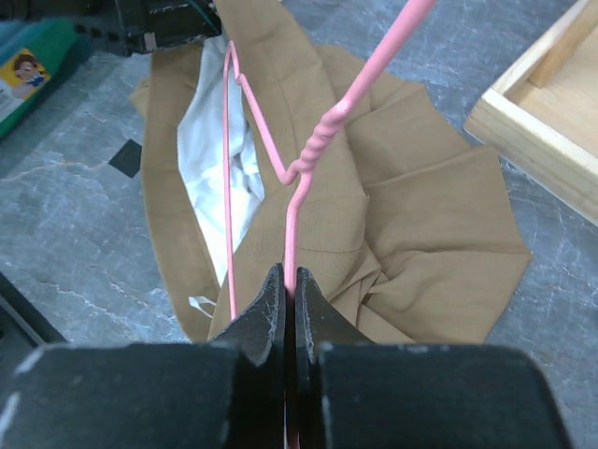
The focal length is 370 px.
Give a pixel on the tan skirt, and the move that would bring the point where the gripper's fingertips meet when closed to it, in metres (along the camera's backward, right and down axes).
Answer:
[411,187], offset (-0.203, 0.112, -0.057)

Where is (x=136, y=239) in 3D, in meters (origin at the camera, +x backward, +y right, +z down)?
(-0.370, -0.163, 0.015)

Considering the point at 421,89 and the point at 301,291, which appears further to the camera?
the point at 421,89

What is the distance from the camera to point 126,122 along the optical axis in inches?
16.51

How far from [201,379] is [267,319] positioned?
61 mm

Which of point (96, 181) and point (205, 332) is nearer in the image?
point (205, 332)

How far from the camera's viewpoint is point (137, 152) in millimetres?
405

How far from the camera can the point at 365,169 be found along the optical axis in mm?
365

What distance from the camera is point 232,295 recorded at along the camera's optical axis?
0.287 metres

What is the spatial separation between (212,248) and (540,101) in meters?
0.375

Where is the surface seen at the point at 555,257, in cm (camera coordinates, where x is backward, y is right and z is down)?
(-33.7, 24.1, 3.0)

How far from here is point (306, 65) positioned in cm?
31.8

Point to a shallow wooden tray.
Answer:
[542, 123]

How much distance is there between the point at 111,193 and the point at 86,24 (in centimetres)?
19.6

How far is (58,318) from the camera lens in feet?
1.142

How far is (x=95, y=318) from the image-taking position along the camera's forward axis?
0.346 meters

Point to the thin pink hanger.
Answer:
[288, 225]

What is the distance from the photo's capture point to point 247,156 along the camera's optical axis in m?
0.329

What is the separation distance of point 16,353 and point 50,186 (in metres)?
0.173

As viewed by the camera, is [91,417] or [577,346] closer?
[91,417]
